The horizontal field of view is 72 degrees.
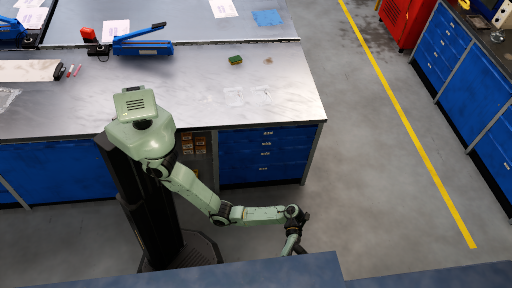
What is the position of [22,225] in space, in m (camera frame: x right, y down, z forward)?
(-1.815, 0.634, 2.743)

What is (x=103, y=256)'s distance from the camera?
263.3 cm

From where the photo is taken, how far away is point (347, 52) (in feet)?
14.459

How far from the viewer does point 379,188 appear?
3170 millimetres

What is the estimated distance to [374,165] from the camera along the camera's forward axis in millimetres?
3329

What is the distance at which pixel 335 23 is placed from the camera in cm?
479.9

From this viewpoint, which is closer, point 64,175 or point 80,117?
point 80,117

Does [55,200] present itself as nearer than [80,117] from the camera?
No

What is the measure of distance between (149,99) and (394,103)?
3.365 meters

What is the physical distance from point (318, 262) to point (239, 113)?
1.605 metres

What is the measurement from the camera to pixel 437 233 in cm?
292.9

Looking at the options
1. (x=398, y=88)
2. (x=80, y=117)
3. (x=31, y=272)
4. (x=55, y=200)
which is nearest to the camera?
(x=80, y=117)

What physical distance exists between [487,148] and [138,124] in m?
3.212

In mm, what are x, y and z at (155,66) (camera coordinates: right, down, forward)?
(-754, -581, 2647)

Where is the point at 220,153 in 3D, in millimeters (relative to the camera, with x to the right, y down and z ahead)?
(-260, 70, 2581)

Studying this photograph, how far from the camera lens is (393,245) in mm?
2837

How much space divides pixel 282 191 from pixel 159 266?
4.047ft

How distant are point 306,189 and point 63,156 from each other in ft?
6.295

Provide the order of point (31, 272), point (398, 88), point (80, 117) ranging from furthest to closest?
point (398, 88), point (31, 272), point (80, 117)

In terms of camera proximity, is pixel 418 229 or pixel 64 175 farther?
pixel 418 229

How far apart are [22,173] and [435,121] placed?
3.786m

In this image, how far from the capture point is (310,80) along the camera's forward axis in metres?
2.661

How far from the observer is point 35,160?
236.6 centimetres
